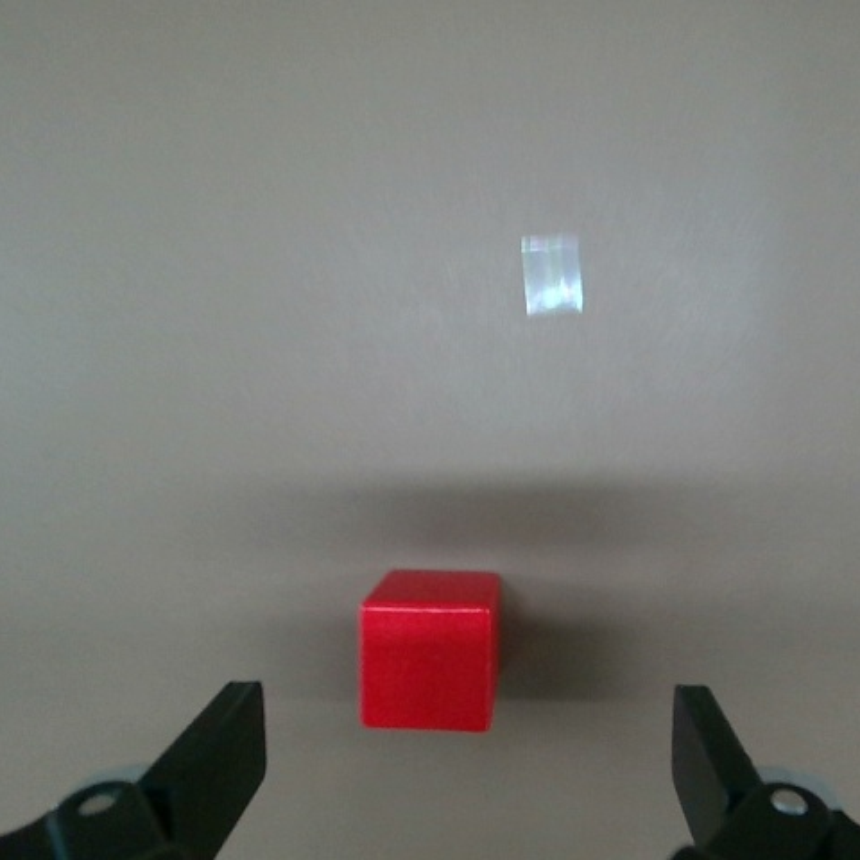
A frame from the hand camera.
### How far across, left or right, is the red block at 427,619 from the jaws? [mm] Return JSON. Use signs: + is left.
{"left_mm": 22}

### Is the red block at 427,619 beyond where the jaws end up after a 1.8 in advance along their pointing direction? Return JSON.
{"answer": true}

